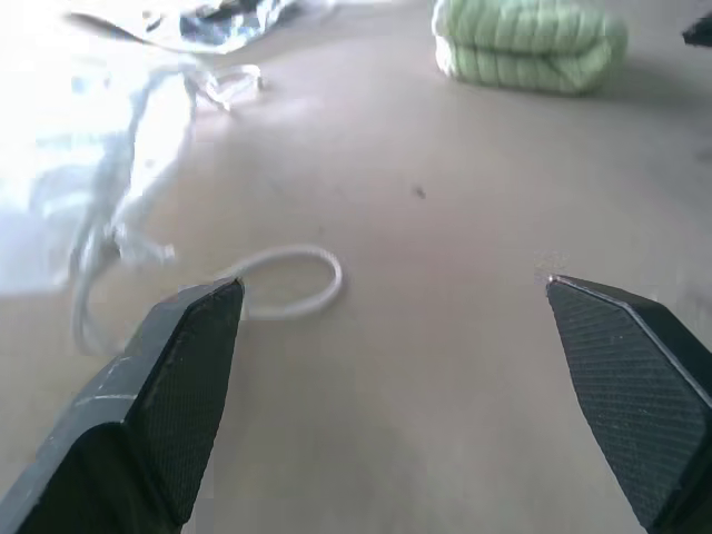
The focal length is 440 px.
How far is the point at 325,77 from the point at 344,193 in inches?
5.56

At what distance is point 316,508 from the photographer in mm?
97

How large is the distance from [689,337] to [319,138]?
20.6 cm

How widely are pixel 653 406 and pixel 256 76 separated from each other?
307 millimetres

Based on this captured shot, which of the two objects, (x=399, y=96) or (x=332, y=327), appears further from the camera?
(x=399, y=96)

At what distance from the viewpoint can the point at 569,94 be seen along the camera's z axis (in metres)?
0.282

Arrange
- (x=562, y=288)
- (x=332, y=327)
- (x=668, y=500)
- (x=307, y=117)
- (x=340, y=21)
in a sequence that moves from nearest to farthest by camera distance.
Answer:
(x=668, y=500)
(x=562, y=288)
(x=332, y=327)
(x=307, y=117)
(x=340, y=21)

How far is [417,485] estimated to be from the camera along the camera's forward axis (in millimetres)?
104

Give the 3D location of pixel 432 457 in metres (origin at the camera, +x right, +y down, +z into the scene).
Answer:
(0.018, 0.047, 0.109)

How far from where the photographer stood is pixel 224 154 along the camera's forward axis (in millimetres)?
223

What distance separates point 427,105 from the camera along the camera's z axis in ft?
0.890

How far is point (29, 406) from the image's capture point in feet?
0.371

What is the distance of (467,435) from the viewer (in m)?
0.112

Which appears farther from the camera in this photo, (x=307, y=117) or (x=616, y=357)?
(x=307, y=117)

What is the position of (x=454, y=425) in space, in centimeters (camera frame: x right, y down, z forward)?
(2.5, 4.1, 11.5)

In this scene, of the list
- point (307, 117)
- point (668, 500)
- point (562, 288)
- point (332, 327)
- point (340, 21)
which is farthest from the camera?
point (340, 21)

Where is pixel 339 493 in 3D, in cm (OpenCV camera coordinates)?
(-0.4, 5.2, 10.0)

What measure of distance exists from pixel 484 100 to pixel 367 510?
0.251 meters

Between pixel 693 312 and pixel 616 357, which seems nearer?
pixel 616 357

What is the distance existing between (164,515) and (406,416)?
67mm

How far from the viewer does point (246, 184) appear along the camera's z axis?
20.2 centimetres

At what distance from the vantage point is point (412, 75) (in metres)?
0.305
